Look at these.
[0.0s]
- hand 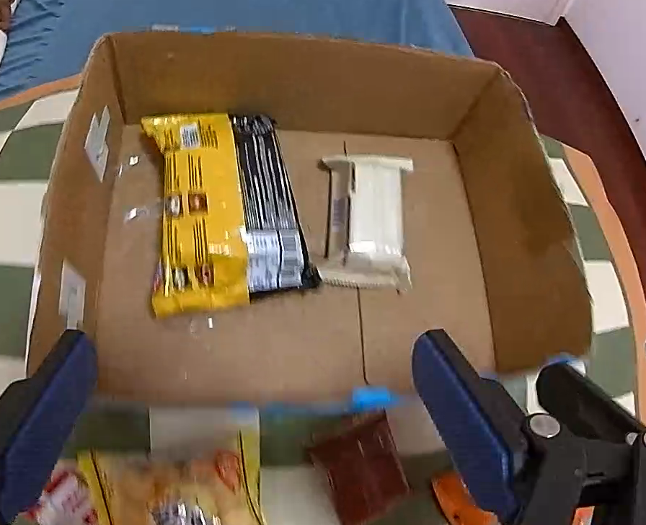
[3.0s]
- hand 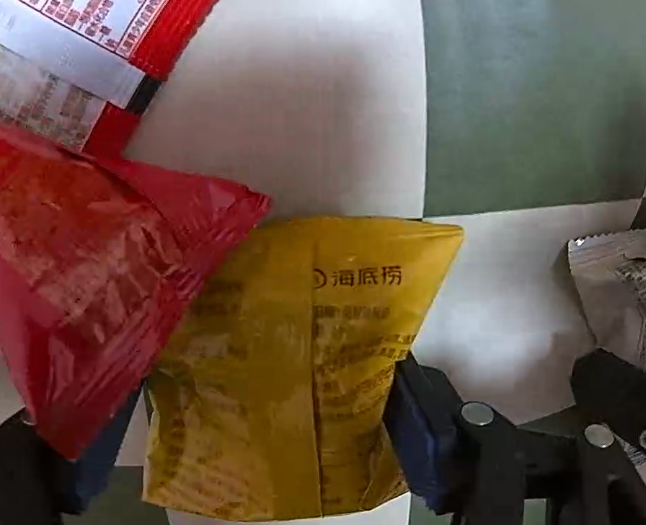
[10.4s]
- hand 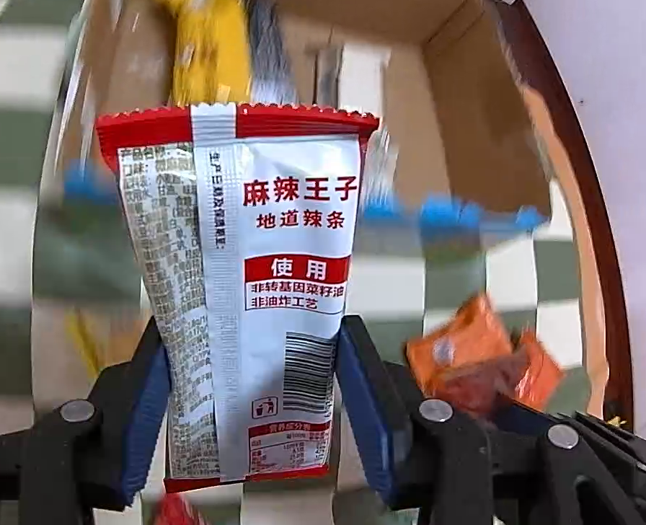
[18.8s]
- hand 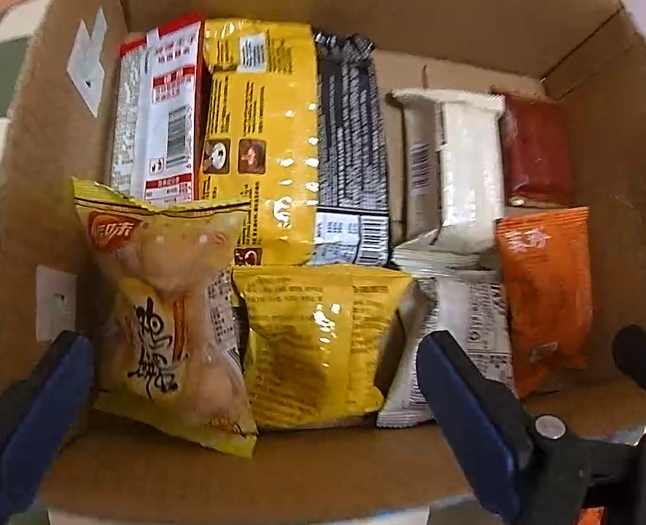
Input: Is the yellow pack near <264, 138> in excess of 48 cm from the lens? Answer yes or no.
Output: no
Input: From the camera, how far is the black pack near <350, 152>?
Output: 23.2 cm
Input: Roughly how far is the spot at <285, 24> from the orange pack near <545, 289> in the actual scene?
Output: 21.5 cm
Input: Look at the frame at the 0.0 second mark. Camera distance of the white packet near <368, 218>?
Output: 38.4 cm
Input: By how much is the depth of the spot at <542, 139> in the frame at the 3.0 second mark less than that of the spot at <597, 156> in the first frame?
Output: 152.1 cm
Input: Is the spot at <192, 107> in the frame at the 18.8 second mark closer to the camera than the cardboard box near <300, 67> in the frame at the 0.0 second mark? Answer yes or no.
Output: yes
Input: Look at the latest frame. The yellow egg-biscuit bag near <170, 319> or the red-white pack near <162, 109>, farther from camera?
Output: the red-white pack
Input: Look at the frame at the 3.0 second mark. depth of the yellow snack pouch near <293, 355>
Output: 8.9 cm
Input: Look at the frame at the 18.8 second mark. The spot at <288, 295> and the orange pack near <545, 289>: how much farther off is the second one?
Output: 4.0 cm
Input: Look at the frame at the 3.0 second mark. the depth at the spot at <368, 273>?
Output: 9.1 cm
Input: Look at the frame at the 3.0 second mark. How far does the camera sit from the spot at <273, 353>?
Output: 8.9 cm
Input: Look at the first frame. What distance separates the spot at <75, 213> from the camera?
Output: 28.8 cm
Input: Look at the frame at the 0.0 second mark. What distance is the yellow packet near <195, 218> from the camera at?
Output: 35.1 cm
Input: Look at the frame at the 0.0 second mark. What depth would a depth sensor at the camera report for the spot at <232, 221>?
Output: 35.7 cm
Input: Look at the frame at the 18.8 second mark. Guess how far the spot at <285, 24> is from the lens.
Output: 23.7 cm
